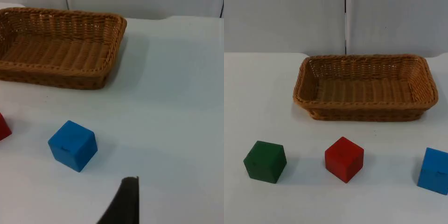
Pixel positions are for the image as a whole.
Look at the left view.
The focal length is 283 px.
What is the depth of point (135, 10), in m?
0.735
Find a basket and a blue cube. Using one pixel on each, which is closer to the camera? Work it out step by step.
Basket: at (53, 46), depth ≈ 63.2 cm
Blue cube: at (73, 146), depth ≈ 41.5 cm
Compare the depths: 41.5 < 63.2
Closer: blue cube
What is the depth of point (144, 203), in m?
0.407
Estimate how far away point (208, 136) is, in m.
0.480
